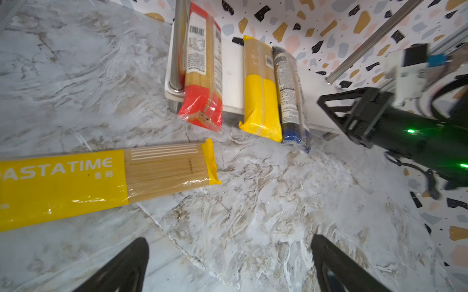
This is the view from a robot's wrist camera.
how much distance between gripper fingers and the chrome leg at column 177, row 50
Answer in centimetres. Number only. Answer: 24.7
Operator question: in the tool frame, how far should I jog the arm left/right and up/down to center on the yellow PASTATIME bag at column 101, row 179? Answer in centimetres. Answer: left 18.6, down 5.0
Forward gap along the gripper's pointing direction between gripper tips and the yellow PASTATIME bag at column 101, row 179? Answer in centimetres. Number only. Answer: 13.8
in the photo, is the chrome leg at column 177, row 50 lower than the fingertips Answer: no
